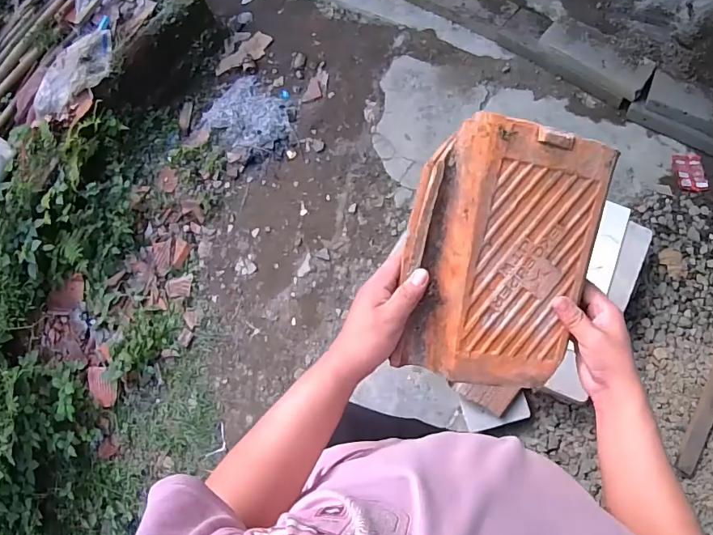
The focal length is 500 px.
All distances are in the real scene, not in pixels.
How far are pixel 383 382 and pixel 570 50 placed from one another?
55.43 inches

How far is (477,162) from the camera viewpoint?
1.593 feet

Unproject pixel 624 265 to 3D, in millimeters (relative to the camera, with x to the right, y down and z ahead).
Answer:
(796, -4, 1338)

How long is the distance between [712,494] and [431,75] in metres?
1.80

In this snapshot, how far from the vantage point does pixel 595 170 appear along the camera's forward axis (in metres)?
0.48

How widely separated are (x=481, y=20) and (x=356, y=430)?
70.57 inches

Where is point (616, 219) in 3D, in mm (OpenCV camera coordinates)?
(778, -149, 1355)

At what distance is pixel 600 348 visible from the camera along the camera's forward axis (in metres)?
0.48

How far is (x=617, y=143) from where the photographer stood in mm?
1685

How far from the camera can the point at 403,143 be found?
1852 millimetres

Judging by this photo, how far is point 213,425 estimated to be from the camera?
66.47 inches

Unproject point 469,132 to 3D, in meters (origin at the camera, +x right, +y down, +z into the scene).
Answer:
(0.112, -0.140, 0.494)

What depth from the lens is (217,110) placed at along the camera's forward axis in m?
2.04

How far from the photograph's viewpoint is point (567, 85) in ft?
5.75

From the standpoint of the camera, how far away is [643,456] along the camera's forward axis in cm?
44.1

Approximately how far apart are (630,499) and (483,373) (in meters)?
0.22

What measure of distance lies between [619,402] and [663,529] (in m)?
0.15
